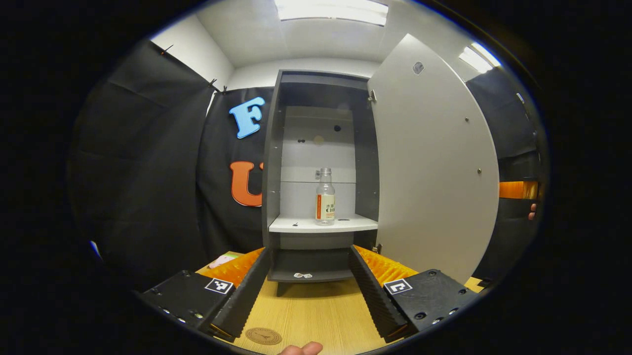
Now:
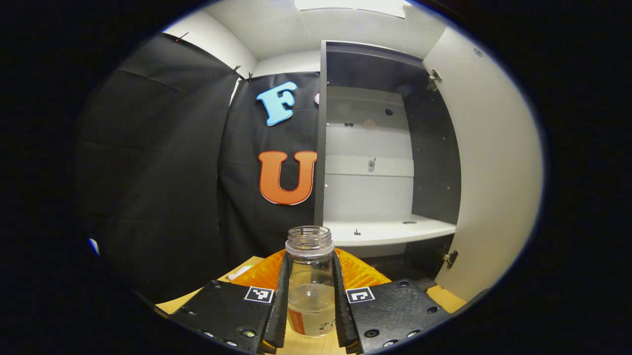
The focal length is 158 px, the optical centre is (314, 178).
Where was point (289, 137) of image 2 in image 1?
[255, 149]
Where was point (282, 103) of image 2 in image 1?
[251, 118]
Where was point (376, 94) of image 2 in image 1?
[328, 112]
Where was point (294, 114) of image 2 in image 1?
[260, 128]
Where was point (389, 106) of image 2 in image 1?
[338, 123]
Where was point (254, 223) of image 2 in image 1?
[227, 222]
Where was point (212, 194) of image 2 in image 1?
[192, 198]
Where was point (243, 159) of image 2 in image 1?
[217, 167]
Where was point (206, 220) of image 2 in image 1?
[187, 220]
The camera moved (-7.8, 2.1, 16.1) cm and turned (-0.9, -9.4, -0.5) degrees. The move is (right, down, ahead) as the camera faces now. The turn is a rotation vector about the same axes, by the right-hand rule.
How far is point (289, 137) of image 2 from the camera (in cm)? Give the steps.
Same point in image 1: (255, 149)
Lens distortion: too large to triangulate
Depth by eye ~ 81.2 cm
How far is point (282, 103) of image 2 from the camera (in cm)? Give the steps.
Same point in image 1: (251, 118)
Lens distortion: too large to triangulate
Depth by eye ~ 84.8 cm
